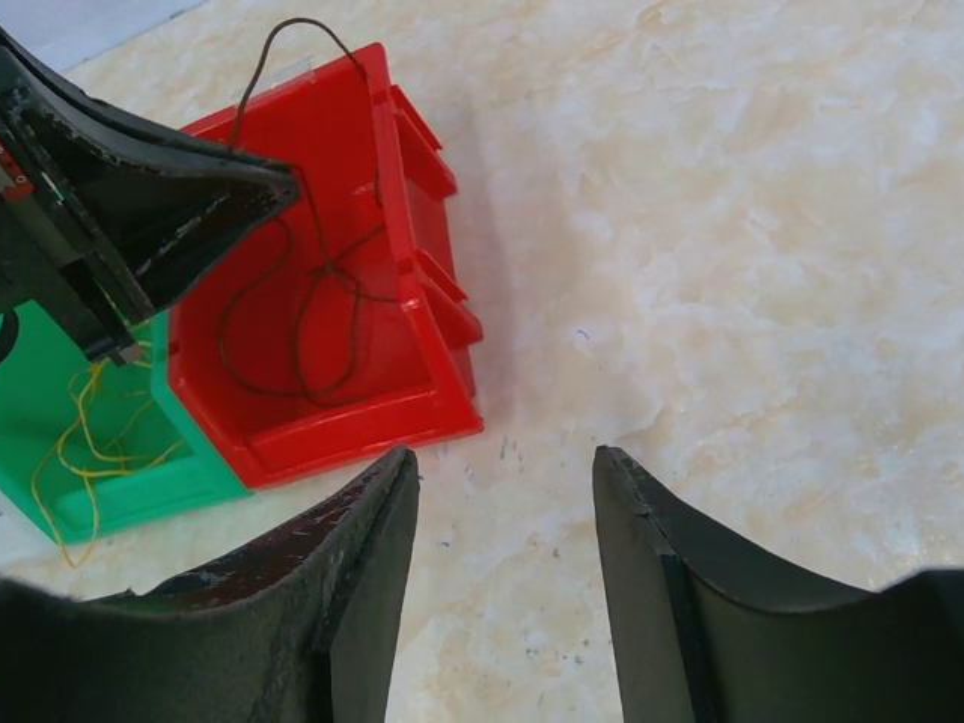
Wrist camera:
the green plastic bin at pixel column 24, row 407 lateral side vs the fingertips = left
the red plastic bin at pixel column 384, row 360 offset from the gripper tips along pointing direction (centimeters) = 14.0
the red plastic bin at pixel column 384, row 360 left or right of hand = left
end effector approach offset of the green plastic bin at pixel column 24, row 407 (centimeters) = 11.6
